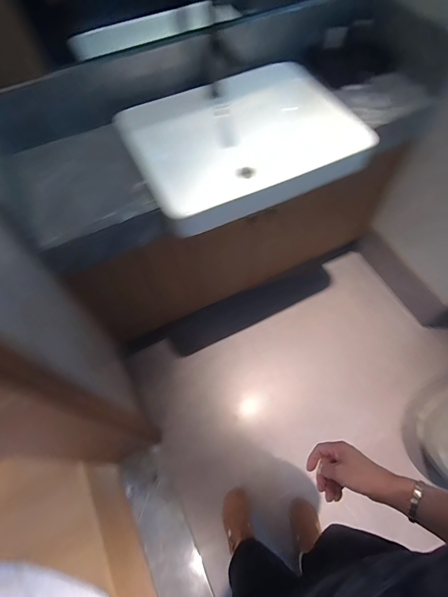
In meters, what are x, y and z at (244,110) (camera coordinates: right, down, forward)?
(0.062, -0.583, 1.001)

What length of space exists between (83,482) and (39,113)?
125.5cm

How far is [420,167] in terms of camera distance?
1.14 m

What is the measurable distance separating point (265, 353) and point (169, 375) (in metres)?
0.46

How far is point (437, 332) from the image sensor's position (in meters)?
1.47

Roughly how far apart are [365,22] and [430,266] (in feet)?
2.97

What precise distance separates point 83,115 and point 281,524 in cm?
146.1

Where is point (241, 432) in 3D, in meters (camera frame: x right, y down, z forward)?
(0.077, 0.586, 1.405)

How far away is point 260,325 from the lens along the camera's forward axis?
63.36 inches

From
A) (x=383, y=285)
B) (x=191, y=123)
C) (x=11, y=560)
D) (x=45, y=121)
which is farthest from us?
(x=383, y=285)

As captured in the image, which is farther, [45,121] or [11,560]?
[11,560]

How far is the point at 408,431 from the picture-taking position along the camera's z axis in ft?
4.32

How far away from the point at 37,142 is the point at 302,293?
1.26 meters

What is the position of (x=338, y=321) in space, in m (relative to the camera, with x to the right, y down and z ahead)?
(0.569, 0.114, 1.607)

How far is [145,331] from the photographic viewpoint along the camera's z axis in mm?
1452

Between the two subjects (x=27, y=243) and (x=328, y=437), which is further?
(x=328, y=437)

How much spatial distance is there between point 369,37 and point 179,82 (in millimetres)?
636

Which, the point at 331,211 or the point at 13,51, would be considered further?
the point at 331,211

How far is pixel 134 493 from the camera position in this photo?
4.064 feet

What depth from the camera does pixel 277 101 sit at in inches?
39.37

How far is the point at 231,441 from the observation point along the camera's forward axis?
4.553 feet

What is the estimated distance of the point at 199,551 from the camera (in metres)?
1.15

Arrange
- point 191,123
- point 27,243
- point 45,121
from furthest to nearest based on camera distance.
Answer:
point 191,123
point 45,121
point 27,243
